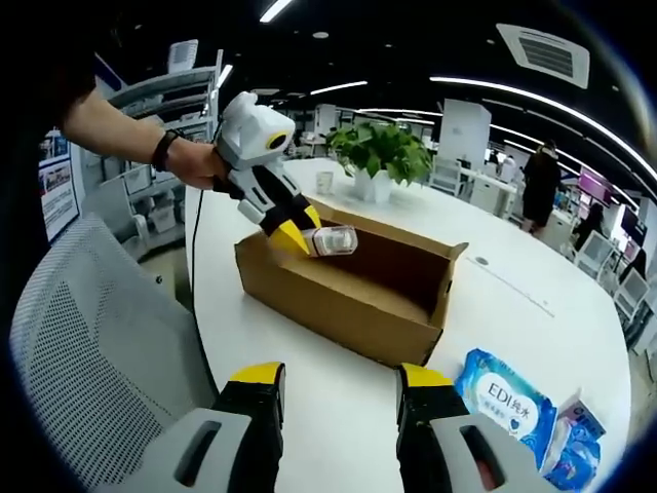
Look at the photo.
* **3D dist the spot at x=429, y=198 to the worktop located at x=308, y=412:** 97 cm.
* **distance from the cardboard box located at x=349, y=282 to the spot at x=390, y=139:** 50 cm.
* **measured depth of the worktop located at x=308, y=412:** 19 cm.
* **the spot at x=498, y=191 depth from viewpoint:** 231 cm.
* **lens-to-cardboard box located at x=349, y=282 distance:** 37 cm.
